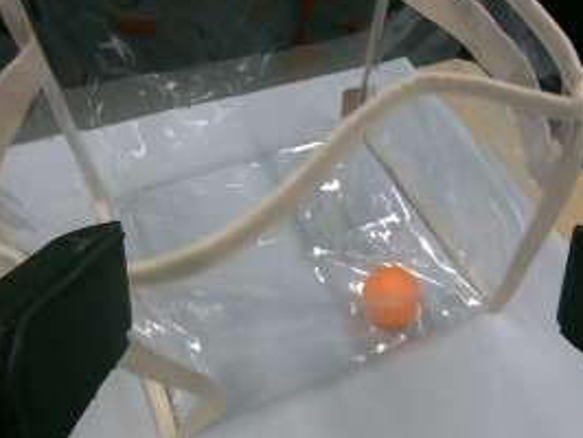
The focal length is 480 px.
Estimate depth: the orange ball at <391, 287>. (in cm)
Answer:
Its depth is about 31.9 centimeters.
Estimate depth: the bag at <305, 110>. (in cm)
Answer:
Its depth is about 46.1 centimeters.
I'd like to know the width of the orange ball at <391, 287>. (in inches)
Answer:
It's about 1.5 inches across.
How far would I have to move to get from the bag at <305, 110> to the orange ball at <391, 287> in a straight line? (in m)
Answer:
Straight line: 0.213 meters.
